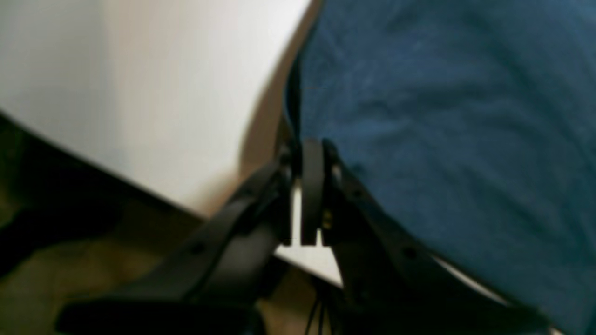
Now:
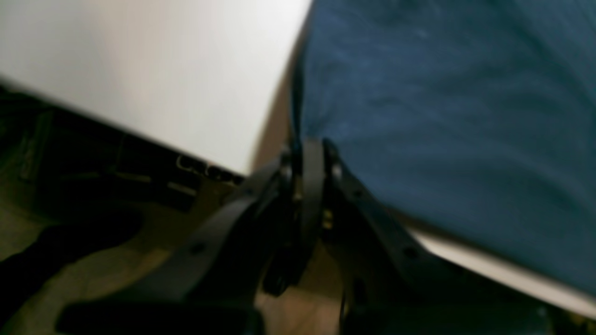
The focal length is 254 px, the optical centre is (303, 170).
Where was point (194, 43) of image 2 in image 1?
[179, 102]
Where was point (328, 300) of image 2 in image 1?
[295, 319]
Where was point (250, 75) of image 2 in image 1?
[229, 135]
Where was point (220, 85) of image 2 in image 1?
[199, 142]
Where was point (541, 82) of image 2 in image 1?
[504, 167]
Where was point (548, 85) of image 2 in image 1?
[511, 170]
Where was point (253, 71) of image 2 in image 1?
[232, 132]
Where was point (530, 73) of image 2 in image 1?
[495, 158]
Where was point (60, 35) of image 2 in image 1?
[49, 82]
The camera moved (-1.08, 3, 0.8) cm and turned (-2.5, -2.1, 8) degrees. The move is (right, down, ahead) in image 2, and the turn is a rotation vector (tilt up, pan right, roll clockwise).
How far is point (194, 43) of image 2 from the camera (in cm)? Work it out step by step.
In image 1: (179, 102)
Lens distortion: small
Without the rotation = (179, 102) rotated by (2.5, 2.1, -8) degrees = (180, 109)
Parallax in y = 109 − 43 = 66 px
Pixels from centre = 109 − 170 = -61 px
Depth = (focal length × move down − pixels from centre × move ahead) ÷ parallax = (254 × 3 − (-61) × 0.8) ÷ 66 = (762 − (-48.8)) ÷ 66 = 810.8 ÷ 66 = 12.3 cm
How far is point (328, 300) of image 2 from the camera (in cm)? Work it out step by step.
In image 1: (295, 319)
Lens distortion: small
Without the rotation = (295, 319) rotated by (2.5, 2.1, -8) degrees = (324, 304)
Parallax in x = 324 − 328 = -4 px, too small to triangulate
Depth by eye ≈ 98.8 cm
